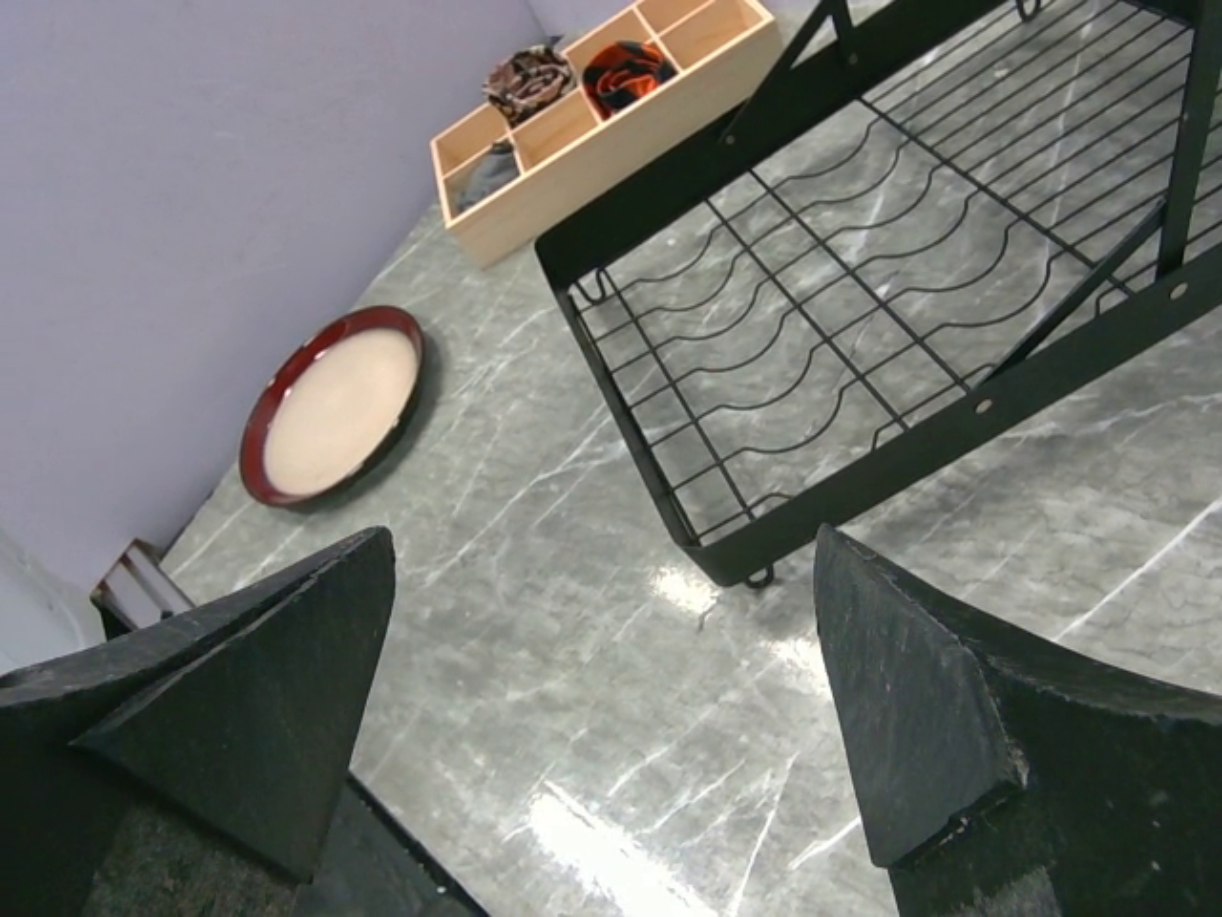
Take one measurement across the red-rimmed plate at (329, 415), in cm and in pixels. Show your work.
Physical size ~ 20.0 cm
Edges: (250, 493), (418, 325)
Apparent size = sqrt((418 - 250)**2 + (493 - 325)**2) = 238 px
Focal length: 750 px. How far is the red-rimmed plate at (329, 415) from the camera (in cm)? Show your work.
Distance = focal length * physical size / apparent size = 750 * 20.0 / 238 = 63.0 cm
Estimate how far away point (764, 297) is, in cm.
48.9
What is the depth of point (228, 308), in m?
0.707
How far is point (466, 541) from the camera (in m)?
0.515
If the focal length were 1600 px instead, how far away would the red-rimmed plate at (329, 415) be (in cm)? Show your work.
Distance = focal length * physical size / apparent size = 1600 * 20.0 / 238 = 134.5 cm
